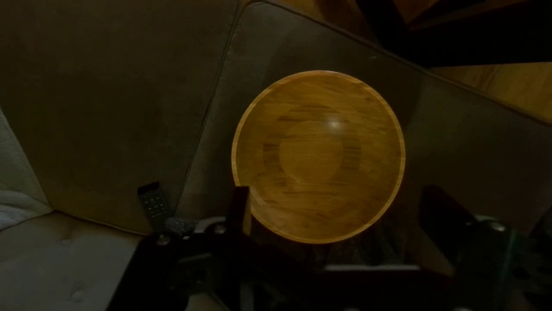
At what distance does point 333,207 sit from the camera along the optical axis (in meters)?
0.58

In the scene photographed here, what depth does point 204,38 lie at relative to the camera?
58.1cm

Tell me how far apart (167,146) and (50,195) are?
0.26 meters

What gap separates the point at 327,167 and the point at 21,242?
601 millimetres

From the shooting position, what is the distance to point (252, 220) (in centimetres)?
62.8

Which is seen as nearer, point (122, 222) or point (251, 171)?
point (251, 171)

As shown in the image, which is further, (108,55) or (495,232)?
(108,55)

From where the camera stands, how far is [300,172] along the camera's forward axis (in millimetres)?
614

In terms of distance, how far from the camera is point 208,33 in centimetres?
58.0

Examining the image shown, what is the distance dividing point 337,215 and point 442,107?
0.31 m

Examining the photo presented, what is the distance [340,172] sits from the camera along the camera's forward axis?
2.000 feet

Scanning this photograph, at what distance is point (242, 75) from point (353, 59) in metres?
0.21

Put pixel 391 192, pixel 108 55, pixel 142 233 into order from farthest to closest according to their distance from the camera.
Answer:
pixel 142 233, pixel 108 55, pixel 391 192

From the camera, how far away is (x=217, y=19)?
1.891 ft

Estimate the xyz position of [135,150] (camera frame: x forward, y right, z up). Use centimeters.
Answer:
(62.2, -28.0, 1.5)

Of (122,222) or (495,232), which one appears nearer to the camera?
(495,232)

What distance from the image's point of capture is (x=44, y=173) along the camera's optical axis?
616 millimetres

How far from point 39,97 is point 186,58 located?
0.892 ft

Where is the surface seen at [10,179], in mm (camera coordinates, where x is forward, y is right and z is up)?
(598, -504, -40)

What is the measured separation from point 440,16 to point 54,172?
3.294ft

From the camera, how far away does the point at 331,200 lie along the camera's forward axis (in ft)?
1.95

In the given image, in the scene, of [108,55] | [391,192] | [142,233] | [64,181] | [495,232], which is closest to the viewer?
[495,232]

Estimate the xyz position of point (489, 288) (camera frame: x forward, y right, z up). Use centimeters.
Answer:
(7.8, 5.2, -3.2)
